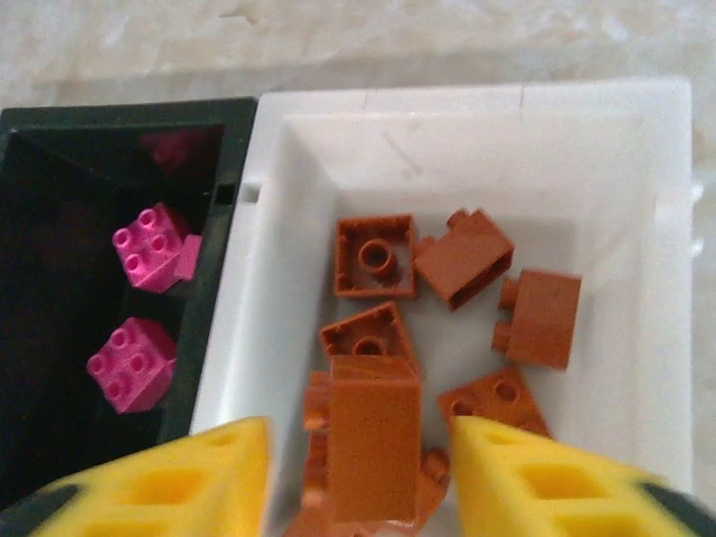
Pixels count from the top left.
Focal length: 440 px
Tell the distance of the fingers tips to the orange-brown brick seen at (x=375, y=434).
0.4 inches.
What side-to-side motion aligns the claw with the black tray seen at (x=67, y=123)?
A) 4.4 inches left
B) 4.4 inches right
A
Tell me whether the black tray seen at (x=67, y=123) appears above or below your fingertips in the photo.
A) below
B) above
B
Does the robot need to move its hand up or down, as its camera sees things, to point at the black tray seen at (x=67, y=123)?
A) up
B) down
A
